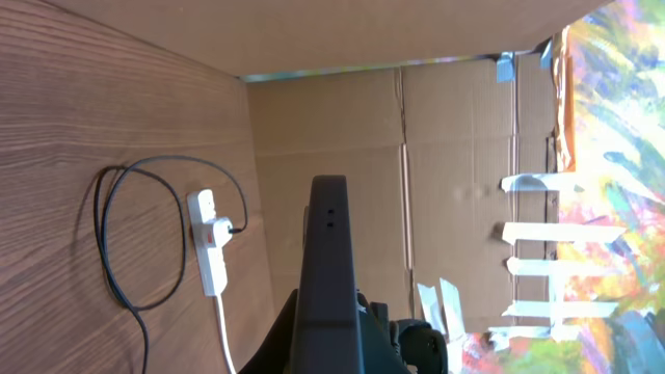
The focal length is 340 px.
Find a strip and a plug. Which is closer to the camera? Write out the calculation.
Strip: at (517, 230), depth ≈ 97.7 cm
Plug: at (211, 228), depth ≈ 61.9 cm
Compare the depths: 61.9 < 97.7
Answer: plug
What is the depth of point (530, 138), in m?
0.935
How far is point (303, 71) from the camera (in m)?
0.955
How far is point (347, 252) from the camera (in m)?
0.092
